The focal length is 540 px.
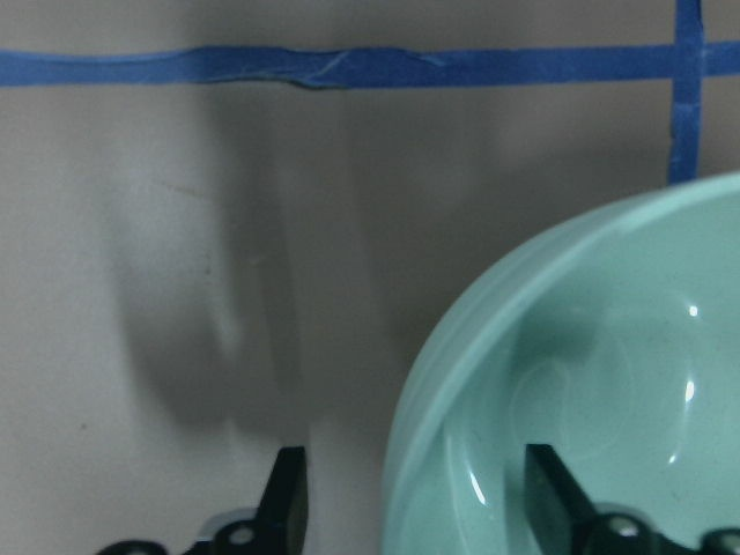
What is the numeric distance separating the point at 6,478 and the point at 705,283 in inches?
8.20

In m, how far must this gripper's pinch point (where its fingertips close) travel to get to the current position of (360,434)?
0.020

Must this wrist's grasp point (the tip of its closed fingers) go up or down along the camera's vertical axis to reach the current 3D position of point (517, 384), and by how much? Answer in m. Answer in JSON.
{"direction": "up", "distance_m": 0.026}

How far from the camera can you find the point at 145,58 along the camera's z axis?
13.8 centimetres

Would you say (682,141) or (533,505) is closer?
(533,505)

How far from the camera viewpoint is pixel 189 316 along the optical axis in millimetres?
152

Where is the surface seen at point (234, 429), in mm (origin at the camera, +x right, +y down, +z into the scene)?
(-42, 45, 161)

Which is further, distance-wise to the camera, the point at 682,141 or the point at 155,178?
the point at 682,141

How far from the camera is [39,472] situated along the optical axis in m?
0.154

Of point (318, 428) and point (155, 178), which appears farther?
point (318, 428)

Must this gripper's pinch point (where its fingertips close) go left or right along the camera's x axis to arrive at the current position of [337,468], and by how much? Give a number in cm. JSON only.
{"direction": "left", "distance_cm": 2.4}

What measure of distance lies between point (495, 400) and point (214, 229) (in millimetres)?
96

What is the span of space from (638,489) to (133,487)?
15.6 centimetres

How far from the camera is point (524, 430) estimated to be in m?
0.165

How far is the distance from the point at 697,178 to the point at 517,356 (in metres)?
0.083

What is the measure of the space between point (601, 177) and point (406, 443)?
106 mm

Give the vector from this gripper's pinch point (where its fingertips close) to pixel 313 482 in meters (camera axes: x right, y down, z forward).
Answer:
(-0.031, 0.006, 0.007)

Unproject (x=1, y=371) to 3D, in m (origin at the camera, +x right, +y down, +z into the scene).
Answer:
(-0.102, 0.025, 0.147)

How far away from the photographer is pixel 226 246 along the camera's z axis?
0.493 ft

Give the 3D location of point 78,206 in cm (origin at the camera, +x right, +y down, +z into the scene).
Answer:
(-7.8, -1.9, 14.2)

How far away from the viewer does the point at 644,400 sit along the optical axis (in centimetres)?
16.9

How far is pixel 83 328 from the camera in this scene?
0.148 meters

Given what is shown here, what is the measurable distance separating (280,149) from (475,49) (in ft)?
0.203

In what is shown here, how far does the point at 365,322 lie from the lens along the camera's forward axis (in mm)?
161

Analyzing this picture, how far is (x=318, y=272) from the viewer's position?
0.156 m
